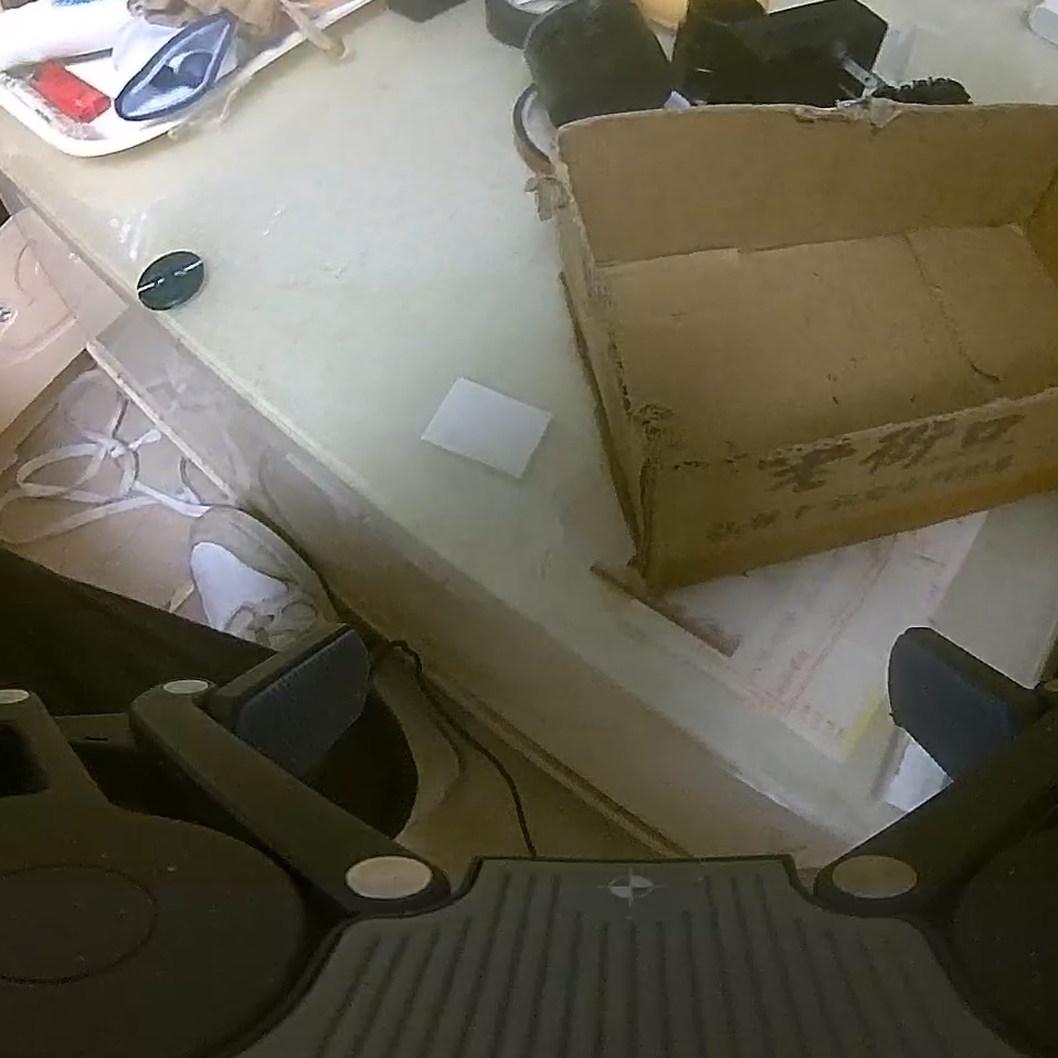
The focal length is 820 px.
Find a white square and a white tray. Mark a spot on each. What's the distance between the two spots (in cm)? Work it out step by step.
White square: pixel (488, 425), depth ≈ 28.4 cm
White tray: pixel (284, 42), depth ≈ 35.9 cm
Difference in the image plane ≈ 23.8 cm
Depth difference = 35.9 − 28.4 = 7.5 cm
Distance = √(difference in the image plane² + depth difference²) = √(23.8² + 7.5²) = 25.0 cm
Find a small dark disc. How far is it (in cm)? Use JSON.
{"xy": [173, 279], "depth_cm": 30.1}
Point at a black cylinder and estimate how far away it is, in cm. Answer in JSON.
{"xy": [599, 64], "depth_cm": 31.5}
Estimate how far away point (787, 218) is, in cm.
31.5
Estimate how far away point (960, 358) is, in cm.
31.0
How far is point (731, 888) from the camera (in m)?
0.060
